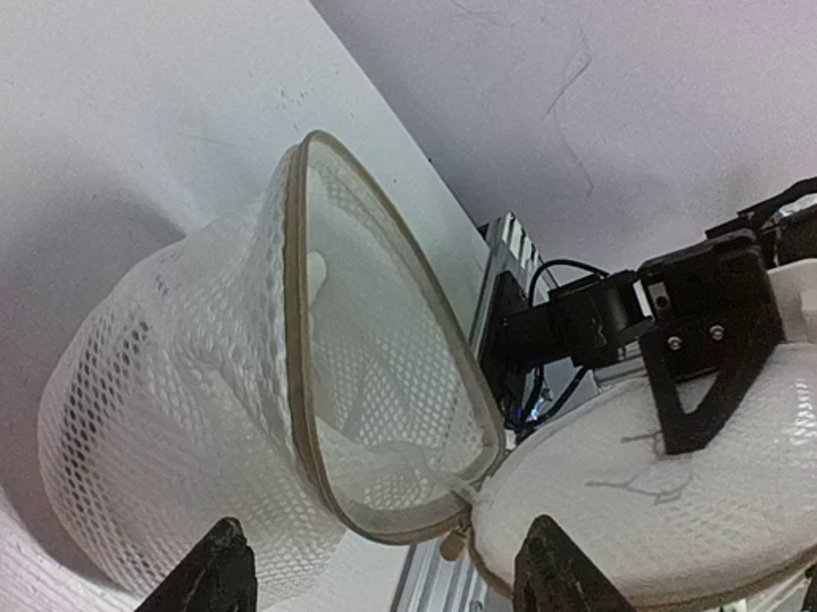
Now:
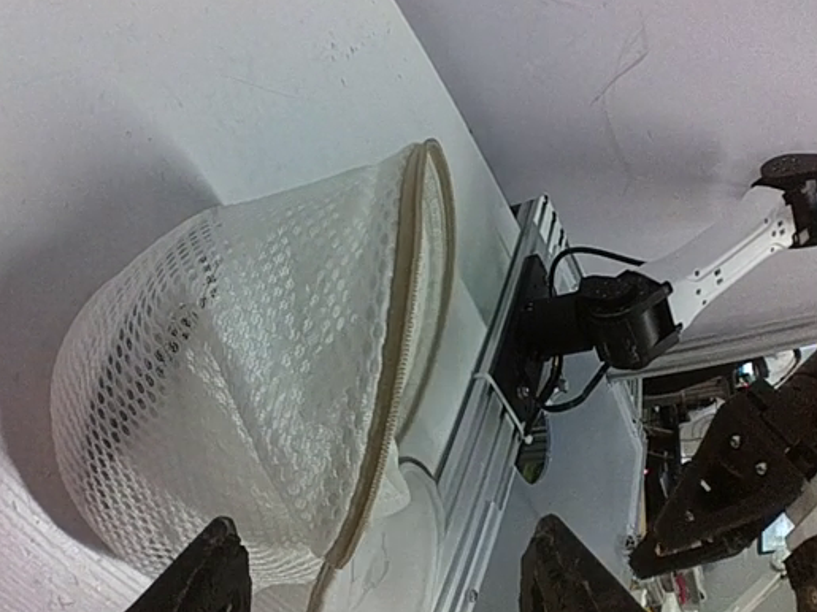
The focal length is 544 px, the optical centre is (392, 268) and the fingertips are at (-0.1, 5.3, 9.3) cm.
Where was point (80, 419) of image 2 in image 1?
[58, 441]
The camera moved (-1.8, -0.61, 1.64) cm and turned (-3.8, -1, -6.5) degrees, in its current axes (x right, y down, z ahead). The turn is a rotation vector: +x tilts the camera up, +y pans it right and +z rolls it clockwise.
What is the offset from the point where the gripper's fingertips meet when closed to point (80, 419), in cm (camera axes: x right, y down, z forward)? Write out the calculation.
Match in image 1: (58, 441)
Lens distortion: too large to triangulate
Estimated depth ~ 15.2 cm
Right of the camera ~ -10.2 cm
Down from the camera ~ 4.9 cm
Offset = (right, down, depth) - fingertips = (-10.2, 4.9, 15.2) - (-0.1, 5.3, 9.3) = (-10.1, -0.4, 5.9) cm
Would closing now pinch that exact spot? no
